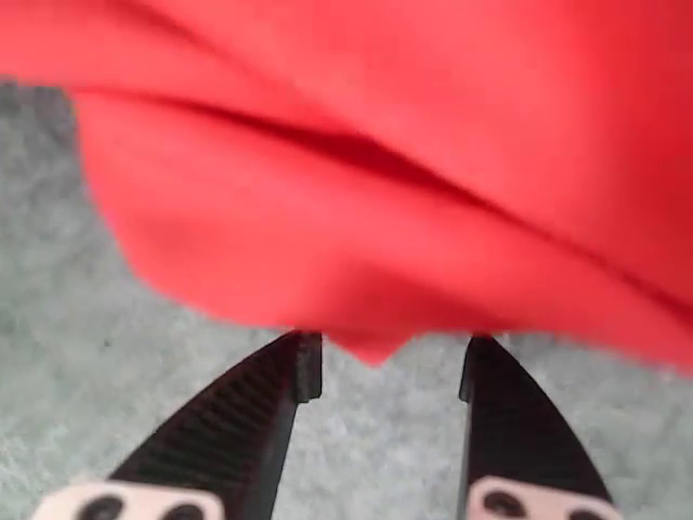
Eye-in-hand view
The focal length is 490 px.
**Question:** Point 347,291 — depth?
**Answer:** Approximately 125mm

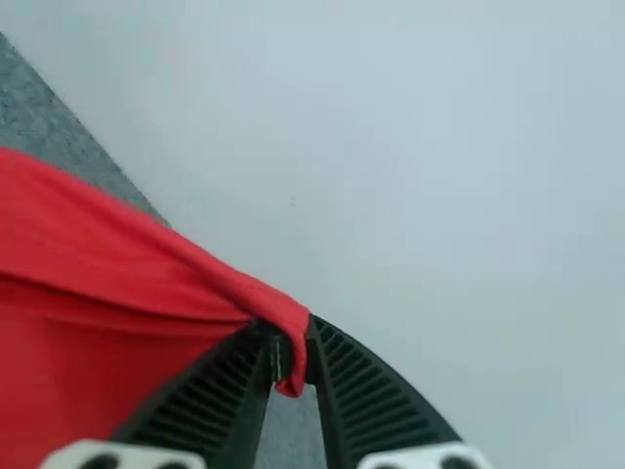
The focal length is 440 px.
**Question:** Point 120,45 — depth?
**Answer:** Approximately 390mm

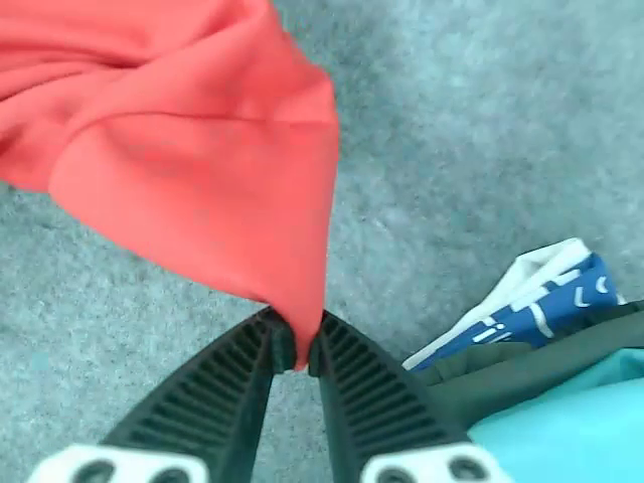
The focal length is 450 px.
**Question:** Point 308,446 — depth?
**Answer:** Approximately 284mm

